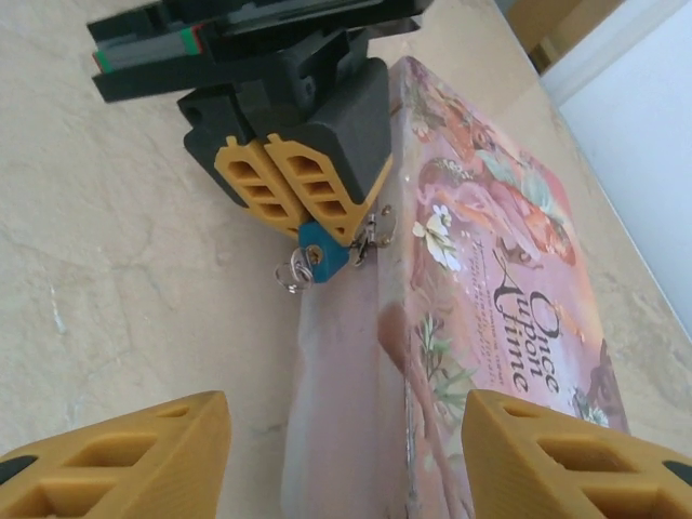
Taking pixel (121, 22) as the reference, pixel (321, 265) is farther away by 49 mm.
Of the small blue padlock at pixel (321, 258) and pixel (190, 76), the more remote from the camera is the small blue padlock at pixel (321, 258).
The camera sees pixel (412, 256) at a depth of 190 mm.
